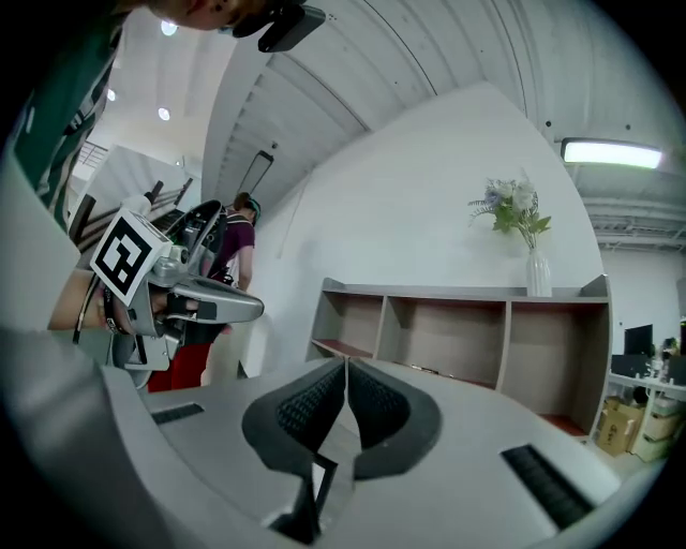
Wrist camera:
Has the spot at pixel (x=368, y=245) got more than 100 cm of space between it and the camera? no
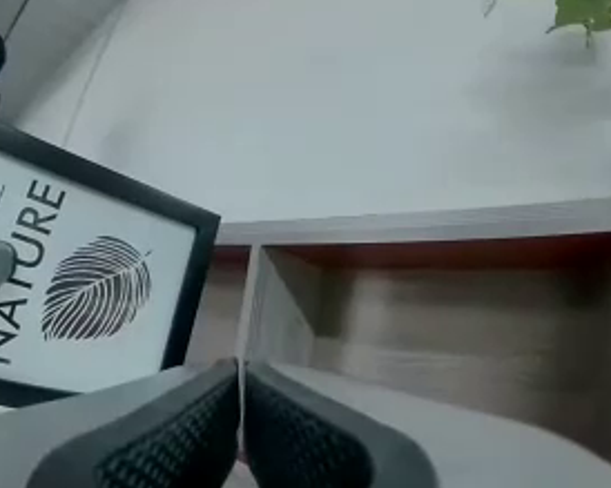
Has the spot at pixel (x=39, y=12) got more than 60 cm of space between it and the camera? yes
